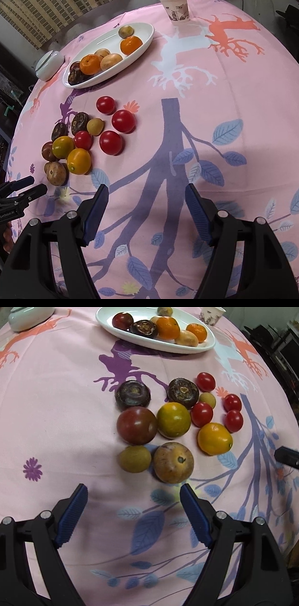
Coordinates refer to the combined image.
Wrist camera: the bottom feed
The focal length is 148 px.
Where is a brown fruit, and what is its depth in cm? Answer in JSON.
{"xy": [173, 462], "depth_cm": 13.0}
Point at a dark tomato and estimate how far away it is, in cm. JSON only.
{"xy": [136, 425], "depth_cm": 13.4}
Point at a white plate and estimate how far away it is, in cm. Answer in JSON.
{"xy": [107, 320], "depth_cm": 22.1}
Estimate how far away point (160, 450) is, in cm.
13.9
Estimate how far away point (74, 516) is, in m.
0.085
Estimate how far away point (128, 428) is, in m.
0.135
